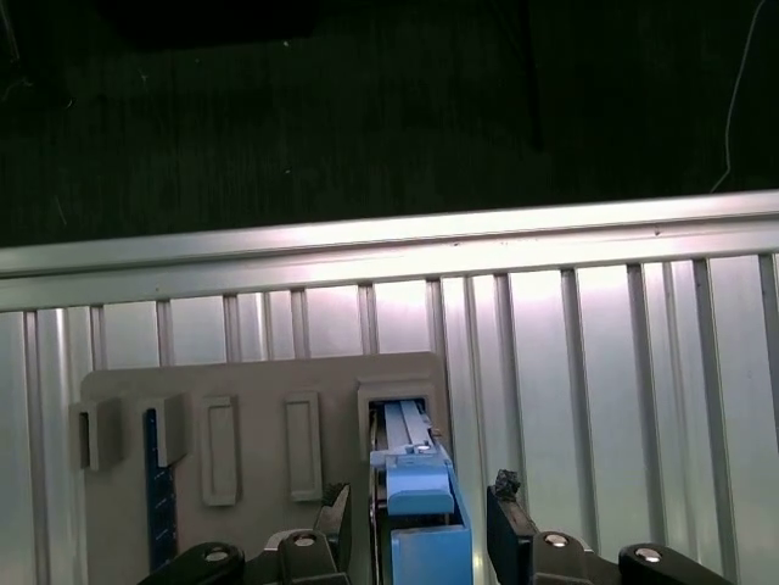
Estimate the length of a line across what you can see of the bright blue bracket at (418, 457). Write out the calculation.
Real span ≈ 2.4 cm
Edges: (370, 462), (446, 455)
Apparent span = √((446 - 370)² + (462 - 455)²) = 76 px
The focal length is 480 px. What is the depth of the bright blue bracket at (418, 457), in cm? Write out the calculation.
Distance from the camera = focal length · real span / apparent span = 480 · 2.4 / 76 = 15.2 cm
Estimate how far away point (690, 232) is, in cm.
28.4
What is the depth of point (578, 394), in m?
0.281
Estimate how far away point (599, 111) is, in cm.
112.7
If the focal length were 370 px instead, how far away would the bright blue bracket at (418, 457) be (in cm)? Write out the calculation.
Distance from the camera = focal length · real span / apparent span = 370 · 2.4 / 76 = 11.7 cm
